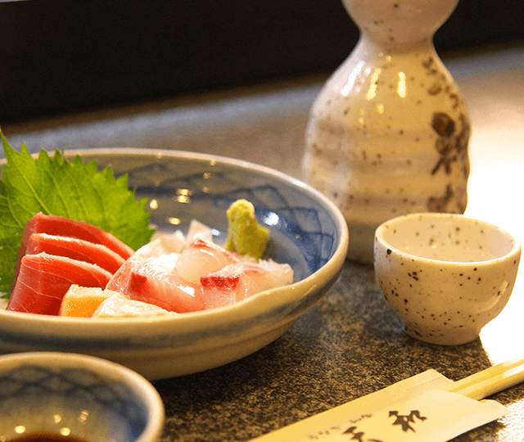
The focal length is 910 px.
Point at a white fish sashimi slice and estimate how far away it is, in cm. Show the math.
Position in the image: (243, 281)
Endpoints: (202, 292), (292, 269)
Size in pixels = sqrt((292 - 202)**2 + (292 - 269)**2) = 93 px
Actual size ~ 3.3 cm
Depth = focal length * actual size / size in pixels = 910 * 3.3 / 93 = 32.3 cm
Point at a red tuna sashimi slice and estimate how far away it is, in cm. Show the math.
Position in the image: (70, 232)
Endpoints: (22, 233), (133, 251)
Size in pixels = sqrt((133 - 22)**2 + (251 - 233)**2) = 112 px
Actual size ~ 4.4 cm
Depth = focal length * actual size / size in pixels = 910 * 4.4 / 112 = 35.8 cm
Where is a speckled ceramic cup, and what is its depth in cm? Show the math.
Position in the image: (444, 273)
Endpoints: (374, 252), (510, 293)
Size in pixels = sqrt((510 - 374)**2 + (293 - 252)**2) = 142 px
Actual size ~ 5.2 cm
Depth = focal length * actual size / size in pixels = 910 * 5.2 / 142 = 33.3 cm
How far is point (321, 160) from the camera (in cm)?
41.6
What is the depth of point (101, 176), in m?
0.393
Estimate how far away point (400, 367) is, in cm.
33.0
